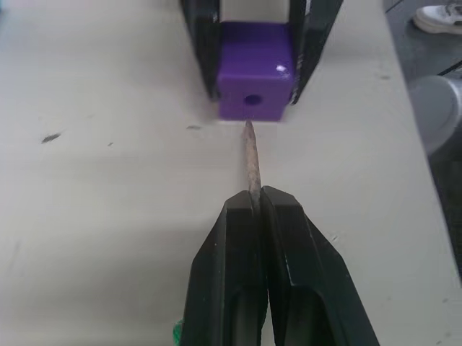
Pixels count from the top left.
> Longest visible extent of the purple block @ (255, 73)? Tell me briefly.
around 3.7 cm
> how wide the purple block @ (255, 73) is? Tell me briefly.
Maybe 2.6 cm.
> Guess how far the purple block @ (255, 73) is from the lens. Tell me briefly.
Roughly 9.9 cm.
